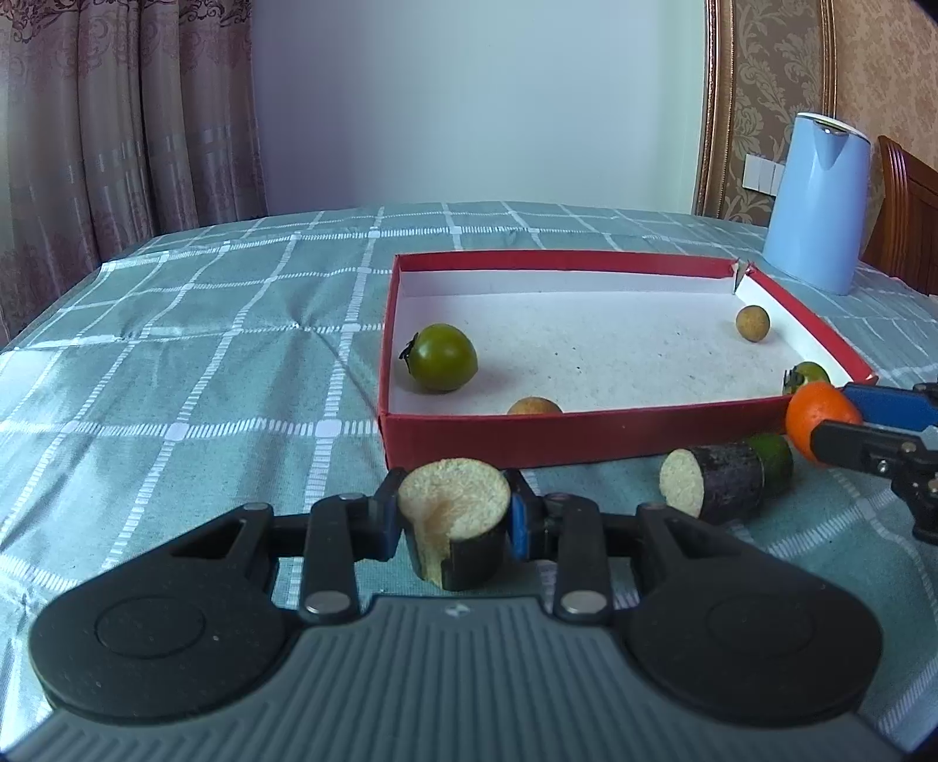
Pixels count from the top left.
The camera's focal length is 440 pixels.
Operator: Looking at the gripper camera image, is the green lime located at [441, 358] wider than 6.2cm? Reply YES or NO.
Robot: NO
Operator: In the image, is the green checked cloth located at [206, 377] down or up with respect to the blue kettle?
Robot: Down
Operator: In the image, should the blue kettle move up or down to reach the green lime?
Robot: Down
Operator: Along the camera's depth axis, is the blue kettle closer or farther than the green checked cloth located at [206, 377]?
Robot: Farther
